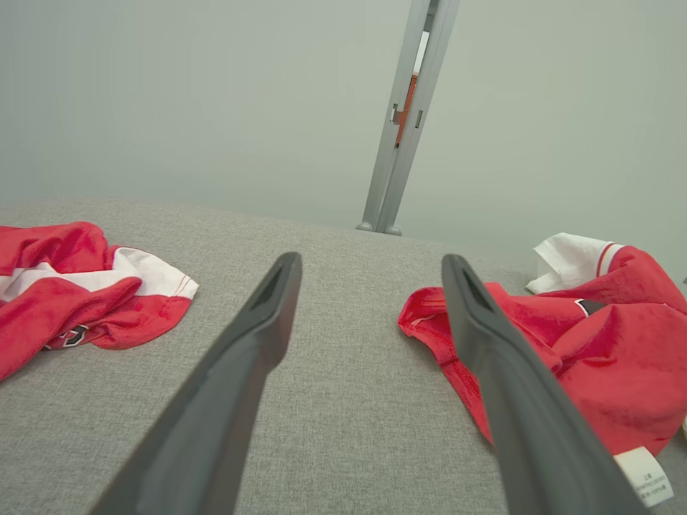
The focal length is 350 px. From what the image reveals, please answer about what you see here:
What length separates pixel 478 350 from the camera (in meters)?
0.08

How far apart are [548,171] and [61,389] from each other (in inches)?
34.51

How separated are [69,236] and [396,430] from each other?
0.30m

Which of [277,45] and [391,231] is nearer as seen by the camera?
[277,45]

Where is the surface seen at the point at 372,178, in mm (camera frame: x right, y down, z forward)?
(63, -170, 739)

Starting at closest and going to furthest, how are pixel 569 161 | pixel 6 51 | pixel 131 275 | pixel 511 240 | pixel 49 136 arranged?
pixel 131 275, pixel 6 51, pixel 49 136, pixel 569 161, pixel 511 240

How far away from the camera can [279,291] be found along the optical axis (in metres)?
0.09

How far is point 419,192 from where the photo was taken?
2.501 feet

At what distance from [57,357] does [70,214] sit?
0.22 metres

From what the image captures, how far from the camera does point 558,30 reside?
609 mm

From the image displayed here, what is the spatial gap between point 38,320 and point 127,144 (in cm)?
56.0

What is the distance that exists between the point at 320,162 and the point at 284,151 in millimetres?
75

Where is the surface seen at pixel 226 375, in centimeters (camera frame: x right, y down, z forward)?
(-2.2, 2.2, 6.8)

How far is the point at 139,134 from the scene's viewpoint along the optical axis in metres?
0.66

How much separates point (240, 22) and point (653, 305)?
0.68 m

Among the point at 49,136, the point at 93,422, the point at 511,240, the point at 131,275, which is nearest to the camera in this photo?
the point at 93,422

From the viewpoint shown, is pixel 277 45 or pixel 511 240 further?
pixel 511 240

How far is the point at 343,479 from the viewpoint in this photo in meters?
0.19

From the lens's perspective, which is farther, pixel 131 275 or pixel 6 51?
pixel 6 51

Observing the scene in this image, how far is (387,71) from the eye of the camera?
0.63 metres

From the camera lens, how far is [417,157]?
2.360 feet

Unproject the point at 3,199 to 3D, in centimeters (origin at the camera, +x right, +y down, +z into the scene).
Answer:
(-68.5, -11.8, 69.8)

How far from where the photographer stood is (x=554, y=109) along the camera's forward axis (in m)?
0.69
